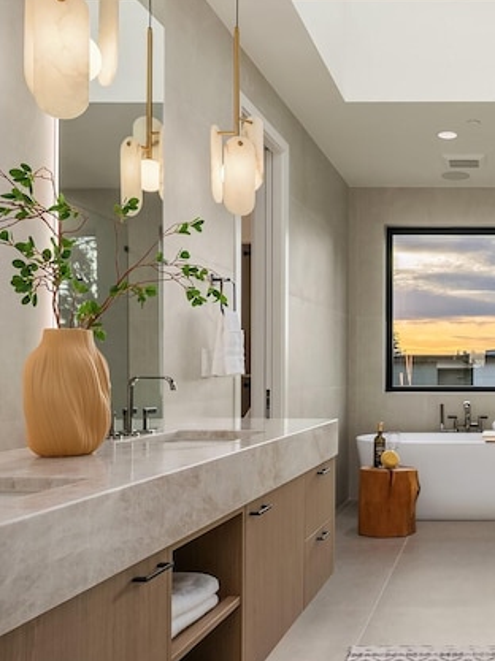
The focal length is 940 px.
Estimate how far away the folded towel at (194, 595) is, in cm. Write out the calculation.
Opposite edges: (171, 591), (218, 591)
True span ≈ 12.1 cm
Span in the image = 218 - 171 = 47 px
Distance = focal length * true span / span in the image = 940 * 12.1 / 47 = 242.0 cm
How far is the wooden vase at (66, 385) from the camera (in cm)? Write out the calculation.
Opposite edges: (66, 327), (66, 457)
True span ≈ 31.8 cm
Span in the image = 457 - 327 = 130 px
Distance = focal length * true span / span in the image = 940 * 31.8 / 130 = 229.9 cm
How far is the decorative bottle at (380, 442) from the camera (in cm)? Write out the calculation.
Opposite edges: (379, 422), (379, 467)
True span ≈ 29.6 cm
Span in the image = 467 - 422 = 45 px
Distance = focal length * true span / span in the image = 940 * 29.6 / 45 = 618.3 cm
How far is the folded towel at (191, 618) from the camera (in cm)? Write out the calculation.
Opposite edges: (170, 631), (218, 596)
True span ≈ 14.9 cm
Span in the image = sqrt((218 - 170)^2 + (631 - 596)^2) = 59 px
Distance = focal length * true span / span in the image = 940 * 14.9 / 59 = 237.4 cm
